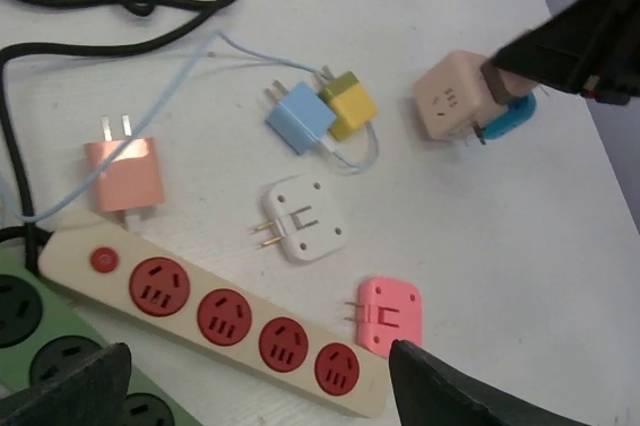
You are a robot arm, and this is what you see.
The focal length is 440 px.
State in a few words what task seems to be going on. Handling or sorting plugs and adapters
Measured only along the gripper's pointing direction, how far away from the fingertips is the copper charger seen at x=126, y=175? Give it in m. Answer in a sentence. The remaining forward travel before the fingers are even with the copper charger seen at x=126, y=175 is 0.145 meters.
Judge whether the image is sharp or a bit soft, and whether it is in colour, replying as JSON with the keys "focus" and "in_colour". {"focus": "a bit soft", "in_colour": true}
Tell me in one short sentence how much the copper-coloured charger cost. I can't tell its price from the photo.
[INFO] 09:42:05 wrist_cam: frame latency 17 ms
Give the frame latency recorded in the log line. 17 ms
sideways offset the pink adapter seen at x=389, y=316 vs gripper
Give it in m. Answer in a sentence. The left/right gap between the gripper fingers and the pink adapter seen at x=389, y=316 measures 0.093 meters right.
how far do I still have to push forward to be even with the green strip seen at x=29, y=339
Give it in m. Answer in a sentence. Projected onto the approach axis, the distance from the fingertips to the green strip seen at x=29, y=339 comes to 0.039 meters.
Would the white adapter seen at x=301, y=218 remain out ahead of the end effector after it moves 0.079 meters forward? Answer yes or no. yes
